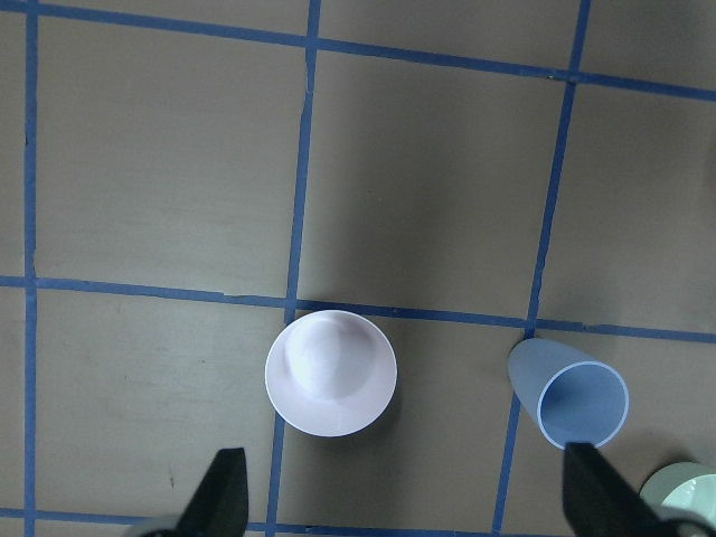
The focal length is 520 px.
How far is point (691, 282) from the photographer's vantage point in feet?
1.754

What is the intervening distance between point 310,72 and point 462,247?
217 millimetres

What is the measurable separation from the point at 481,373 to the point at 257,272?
247 mm

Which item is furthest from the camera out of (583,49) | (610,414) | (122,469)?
(122,469)

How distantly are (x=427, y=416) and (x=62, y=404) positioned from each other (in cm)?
36.2

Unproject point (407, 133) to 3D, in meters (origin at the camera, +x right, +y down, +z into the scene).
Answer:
(0.038, -0.125, 0.489)

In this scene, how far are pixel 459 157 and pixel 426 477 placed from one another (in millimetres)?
330

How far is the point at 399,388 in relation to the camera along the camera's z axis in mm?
531

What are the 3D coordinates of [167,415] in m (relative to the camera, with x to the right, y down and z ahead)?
(-0.199, 0.147, 0.519)

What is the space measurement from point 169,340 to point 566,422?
0.380m

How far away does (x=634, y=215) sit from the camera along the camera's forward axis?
20.40 inches

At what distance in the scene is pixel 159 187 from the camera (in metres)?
0.481

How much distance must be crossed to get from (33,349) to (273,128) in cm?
31.2

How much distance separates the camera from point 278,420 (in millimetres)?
528

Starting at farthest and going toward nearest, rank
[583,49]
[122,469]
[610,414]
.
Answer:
[122,469] → [583,49] → [610,414]

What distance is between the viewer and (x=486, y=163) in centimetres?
49.9

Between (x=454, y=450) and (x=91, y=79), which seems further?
(x=454, y=450)

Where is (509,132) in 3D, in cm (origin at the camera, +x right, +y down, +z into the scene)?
(13.4, -12.8, 49.5)

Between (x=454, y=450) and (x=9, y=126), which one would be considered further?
(x=454, y=450)

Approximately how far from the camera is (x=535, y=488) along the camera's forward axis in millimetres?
562

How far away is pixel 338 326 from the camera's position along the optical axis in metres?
0.512

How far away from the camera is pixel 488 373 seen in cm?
53.5
